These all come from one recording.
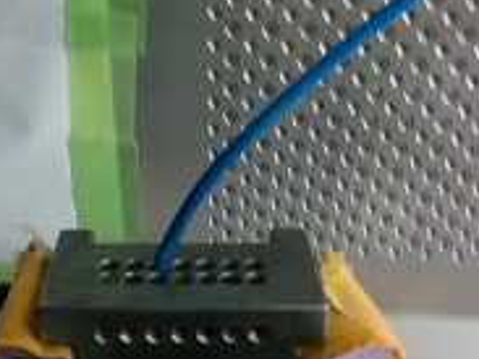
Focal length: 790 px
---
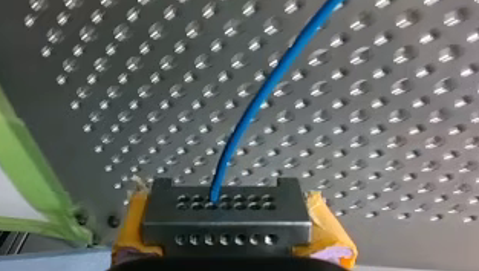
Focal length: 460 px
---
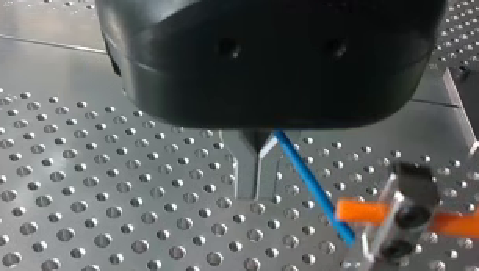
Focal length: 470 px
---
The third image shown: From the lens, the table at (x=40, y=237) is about twenty-four centimetres away.
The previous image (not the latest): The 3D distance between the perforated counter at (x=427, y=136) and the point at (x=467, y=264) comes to fourteen centimetres.
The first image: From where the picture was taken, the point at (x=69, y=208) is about fifty-two centimetres away.
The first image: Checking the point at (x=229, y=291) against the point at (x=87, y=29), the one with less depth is the point at (x=229, y=291).
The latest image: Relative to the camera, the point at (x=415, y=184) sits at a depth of six centimetres.
